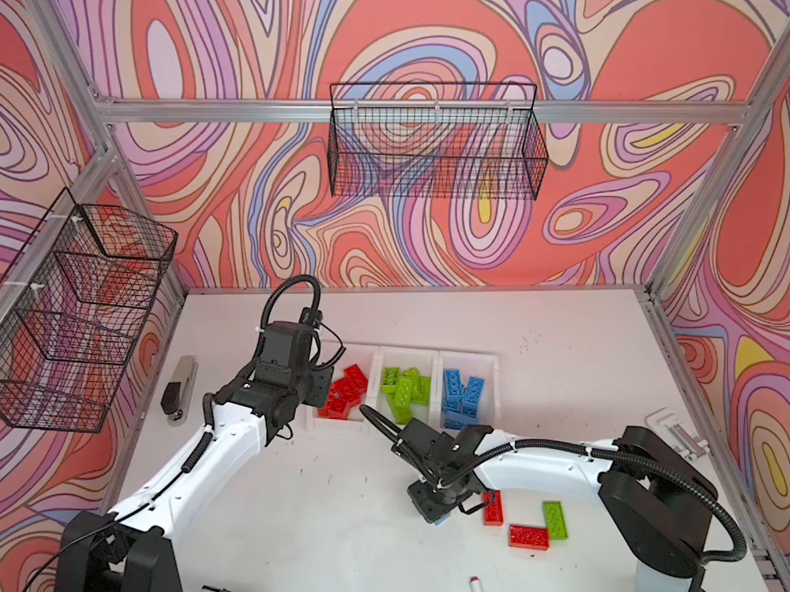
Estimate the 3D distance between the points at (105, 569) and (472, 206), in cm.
93.6
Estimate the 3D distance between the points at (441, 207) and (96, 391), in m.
0.758
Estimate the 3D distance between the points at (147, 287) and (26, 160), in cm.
25.7
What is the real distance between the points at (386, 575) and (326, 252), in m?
0.729
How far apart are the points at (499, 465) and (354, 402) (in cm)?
45.2
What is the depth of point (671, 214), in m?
1.131
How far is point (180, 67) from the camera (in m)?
0.883
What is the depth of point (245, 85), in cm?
91.4
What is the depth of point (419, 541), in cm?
85.1
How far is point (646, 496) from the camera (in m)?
0.478
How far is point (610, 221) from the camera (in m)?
1.149
